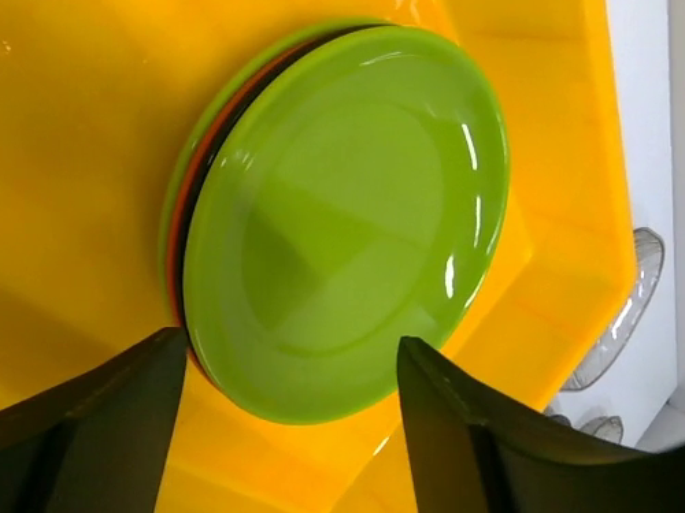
For this image, determine the depth of point (270, 220). Round it. Say it as you would aloud.
Eighteen centimetres
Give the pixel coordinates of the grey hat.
Grey hat not found
Judging from the image, how far is point (550, 48) from point (303, 487)? Round it. Say it as you would aloud.
Twenty-four centimetres
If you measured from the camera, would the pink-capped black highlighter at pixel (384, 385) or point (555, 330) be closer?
Pink-capped black highlighter not found
Locate the top green plate with one point.
(344, 223)
